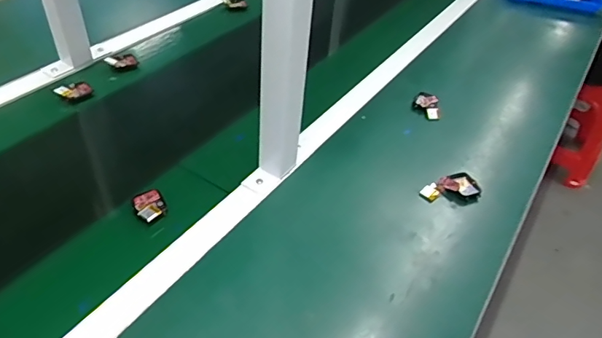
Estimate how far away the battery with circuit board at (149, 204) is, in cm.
59.9
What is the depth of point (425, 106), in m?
0.794
